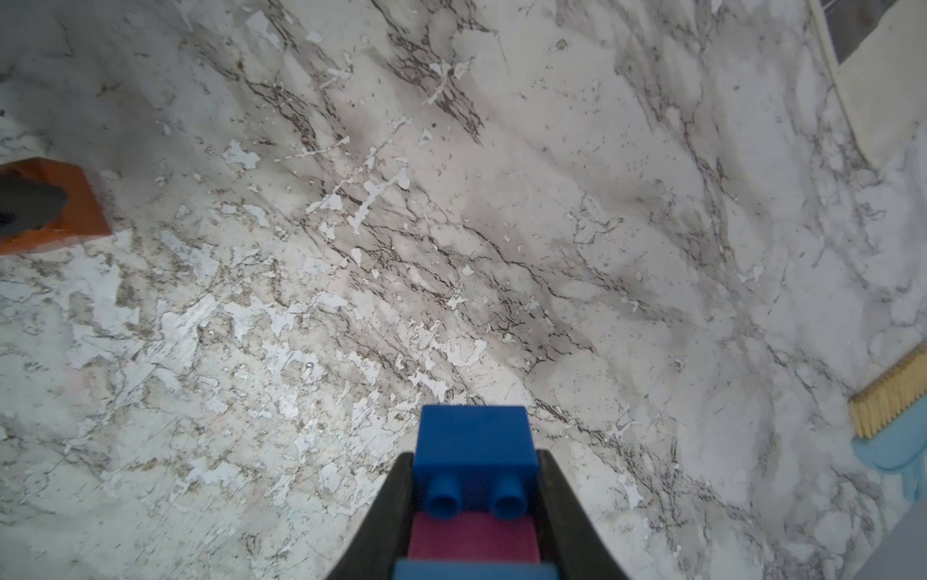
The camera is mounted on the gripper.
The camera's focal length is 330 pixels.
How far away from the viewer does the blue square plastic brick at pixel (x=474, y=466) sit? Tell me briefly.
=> The depth of the blue square plastic brick at pixel (x=474, y=466) is 7.7 centimetres.
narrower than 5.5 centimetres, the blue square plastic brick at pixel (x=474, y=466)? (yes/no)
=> Yes
